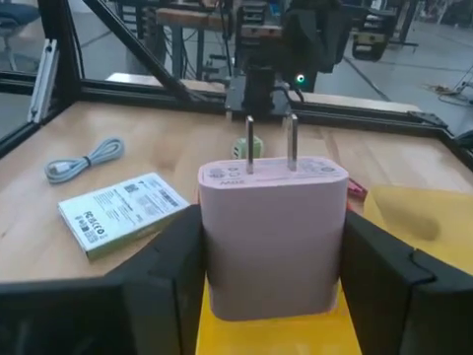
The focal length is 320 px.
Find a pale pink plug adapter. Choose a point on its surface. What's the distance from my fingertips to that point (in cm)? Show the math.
Where the fingertips would meet: pixel (276, 232), depth ≈ 10.9 cm
Pale pink plug adapter: pixel (273, 200), depth ≈ 8.6 cm
Forward = object depth - fingertip depth = 8.6 - 10.9 = -2.3 cm
Right of the fingertips ≈ -0.3 cm
Down from the fingertips ≈ -1.2 cm
Straight-line distance = sqrt(forward^2 + right^2 + down^2) = sqrt((-2.3)^2 + (-0.3)^2 + (-1.2)^2) = 2.6 cm
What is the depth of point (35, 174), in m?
0.411
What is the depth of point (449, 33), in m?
4.489
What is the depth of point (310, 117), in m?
0.627
